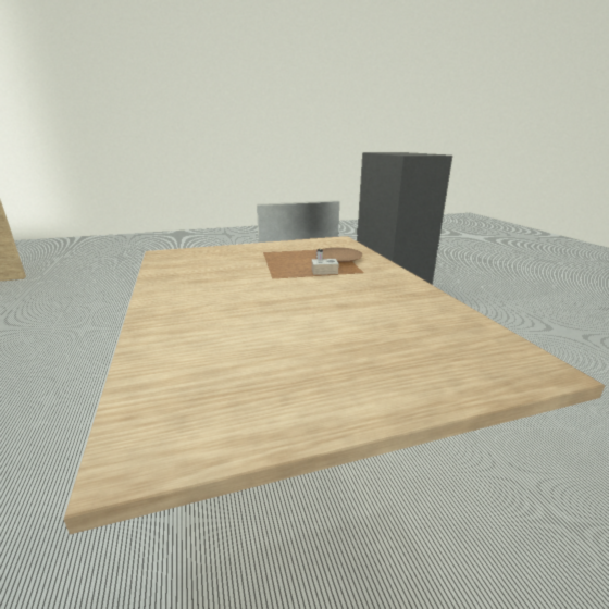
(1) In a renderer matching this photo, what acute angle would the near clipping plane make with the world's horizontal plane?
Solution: About 66°.
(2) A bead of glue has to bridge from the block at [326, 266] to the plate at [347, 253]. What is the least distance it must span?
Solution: About 3.7 cm.
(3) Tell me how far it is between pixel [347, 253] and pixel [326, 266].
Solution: About 21.4 cm.
